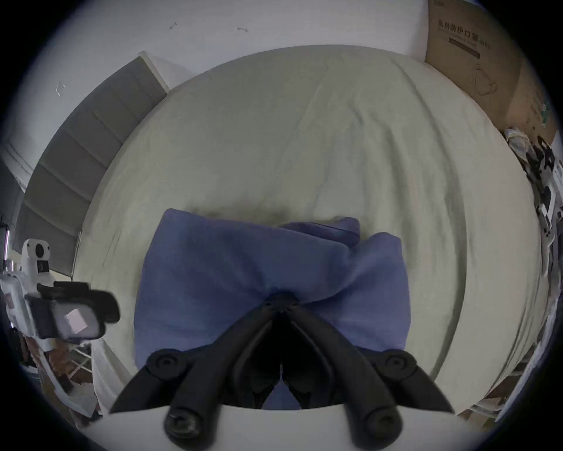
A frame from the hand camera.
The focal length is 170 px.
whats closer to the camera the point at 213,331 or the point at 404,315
The point at 404,315 is nearer.
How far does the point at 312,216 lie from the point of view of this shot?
I'd estimate 14.5 cm.
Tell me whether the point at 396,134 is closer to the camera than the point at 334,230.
No.
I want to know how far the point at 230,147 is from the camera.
Estimated at 20.6 cm.
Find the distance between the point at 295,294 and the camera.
It's roughly 11.1 cm from the lens.
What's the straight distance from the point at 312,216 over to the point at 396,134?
Looks like 16.5 cm.
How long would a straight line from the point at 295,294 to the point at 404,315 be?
About 8.7 cm.
